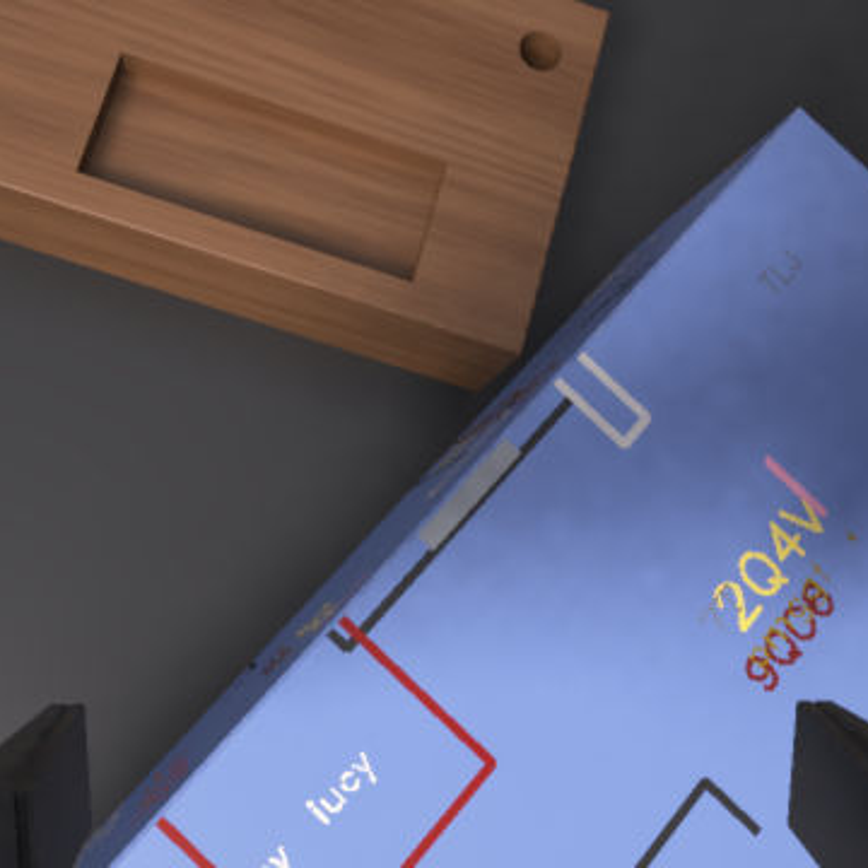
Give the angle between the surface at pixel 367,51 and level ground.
About 0°.
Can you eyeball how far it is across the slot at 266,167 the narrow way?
About 3 centimetres.
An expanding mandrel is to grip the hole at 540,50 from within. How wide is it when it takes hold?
About 1 centimetre.
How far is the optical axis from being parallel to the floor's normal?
About 17°.
